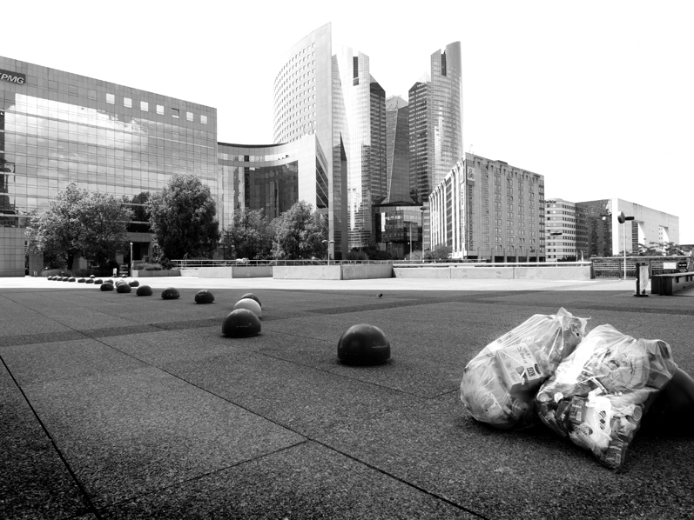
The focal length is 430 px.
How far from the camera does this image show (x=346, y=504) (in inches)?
86.3

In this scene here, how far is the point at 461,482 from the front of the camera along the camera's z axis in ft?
7.95

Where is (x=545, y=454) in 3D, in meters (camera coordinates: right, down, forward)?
(1.29, 1.27, 2.77)

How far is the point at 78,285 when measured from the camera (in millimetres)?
30351

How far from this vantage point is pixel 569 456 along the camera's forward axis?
8.98ft

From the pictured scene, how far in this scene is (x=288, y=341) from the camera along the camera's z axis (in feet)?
23.9

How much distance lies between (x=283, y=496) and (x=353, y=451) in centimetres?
69

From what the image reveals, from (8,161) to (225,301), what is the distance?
75328 millimetres

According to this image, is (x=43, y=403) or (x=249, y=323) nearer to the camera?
(x=43, y=403)

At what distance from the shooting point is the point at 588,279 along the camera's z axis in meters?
28.7

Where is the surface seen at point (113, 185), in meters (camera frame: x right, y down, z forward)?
(-43.21, -13.76, 79.60)

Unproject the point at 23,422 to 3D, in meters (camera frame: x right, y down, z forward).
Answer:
(-2.70, 1.36, 3.59)

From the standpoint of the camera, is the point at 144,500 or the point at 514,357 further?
the point at 514,357

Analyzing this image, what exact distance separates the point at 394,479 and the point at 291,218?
2633 inches

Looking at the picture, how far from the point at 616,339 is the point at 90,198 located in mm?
72965

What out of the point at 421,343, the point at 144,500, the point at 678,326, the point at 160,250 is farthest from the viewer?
the point at 160,250

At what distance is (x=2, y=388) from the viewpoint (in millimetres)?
4650

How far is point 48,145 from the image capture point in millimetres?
73034

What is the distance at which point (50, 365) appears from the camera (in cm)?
571

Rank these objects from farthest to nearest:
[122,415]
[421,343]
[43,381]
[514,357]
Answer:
[421,343], [43,381], [122,415], [514,357]

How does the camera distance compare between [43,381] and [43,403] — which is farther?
[43,381]

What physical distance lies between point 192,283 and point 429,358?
1077 inches

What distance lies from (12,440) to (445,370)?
4161 mm
